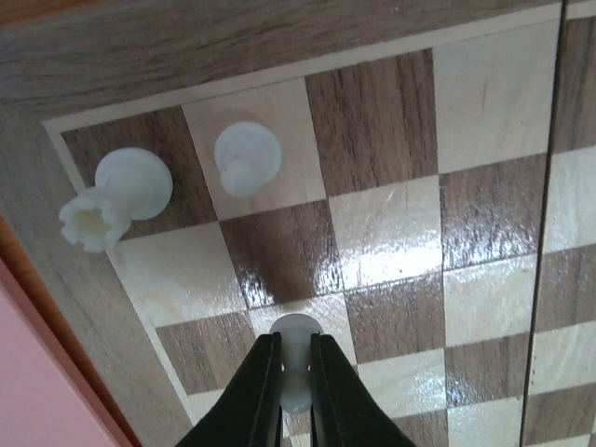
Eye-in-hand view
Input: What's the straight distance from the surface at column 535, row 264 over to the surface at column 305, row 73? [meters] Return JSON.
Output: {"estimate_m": 0.087}
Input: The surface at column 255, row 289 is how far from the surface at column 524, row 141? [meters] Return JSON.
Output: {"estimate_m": 0.082}
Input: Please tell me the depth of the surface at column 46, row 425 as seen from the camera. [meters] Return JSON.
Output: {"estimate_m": 0.157}
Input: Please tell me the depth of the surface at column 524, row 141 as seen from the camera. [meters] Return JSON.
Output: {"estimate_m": 0.091}
